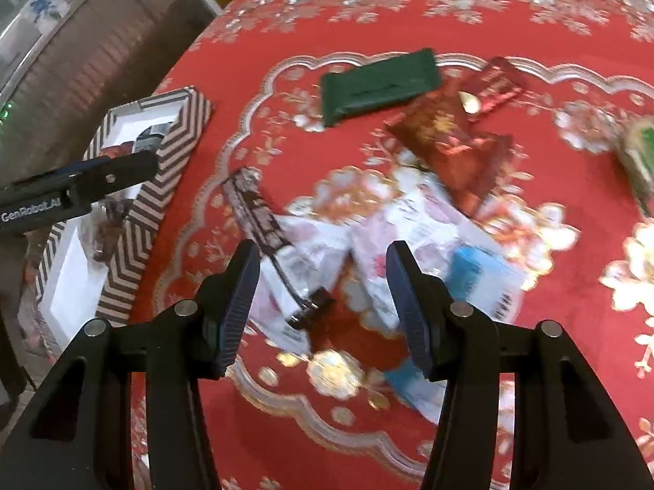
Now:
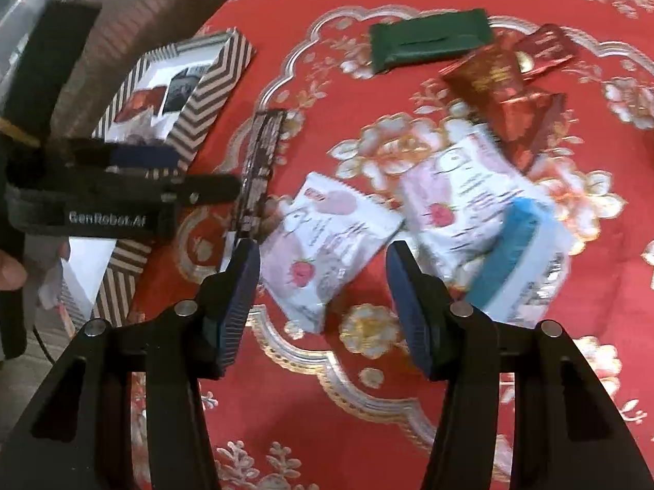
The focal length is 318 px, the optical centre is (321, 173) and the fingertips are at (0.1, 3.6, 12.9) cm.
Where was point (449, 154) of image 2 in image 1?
[397, 206]
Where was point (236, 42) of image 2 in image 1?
[195, 98]
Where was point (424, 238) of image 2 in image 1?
[370, 288]
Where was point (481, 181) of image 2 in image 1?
[426, 233]
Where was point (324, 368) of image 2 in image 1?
[299, 409]
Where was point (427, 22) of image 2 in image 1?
[376, 67]
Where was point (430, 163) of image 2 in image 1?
[379, 216]
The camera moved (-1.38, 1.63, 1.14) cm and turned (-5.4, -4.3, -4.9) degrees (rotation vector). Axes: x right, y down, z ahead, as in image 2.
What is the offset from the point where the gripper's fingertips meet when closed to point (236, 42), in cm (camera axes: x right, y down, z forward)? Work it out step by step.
In image 1: (195, 98)
Lens distortion: too large to triangulate
Depth: about 28.3 cm
Right of the camera: about -8.3 cm
Down from the camera: about -12.8 cm
Offset = (right, down, depth) - fingertips = (-8.3, -12.8, 28.3) - (0.1, 3.6, 12.9) = (-8.4, -16.4, 15.4) cm
Between the fingers? no
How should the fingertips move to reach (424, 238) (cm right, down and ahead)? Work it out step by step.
In image 1: (370, 288)
Lens distortion: small
Corrected for the turn = (370, 288) rotated by (5.4, 4.3, 4.9) degrees = (384, 261)
Disparity in x = 384 - 424 = -40 px
Pixels from centre = 384 - 321 = 63 px
Depth = (focal length * move right - pixels from centre * move ahead) / disparity = (318 * (-1.38) - 63 * 1.14) / (-40) = (-438.84 - 71.82) / (-40) = -510.66 / (-40) = 12.8 cm
Right of the camera: about 4.3 cm
Down from the camera: about 2.7 cm
Offset = (right, down, depth) - fingertips = (4.3, 2.7, 12.8) - (0.1, 3.6, 12.9) = (4.2, -0.9, -0.1) cm
Between the fingers? maybe
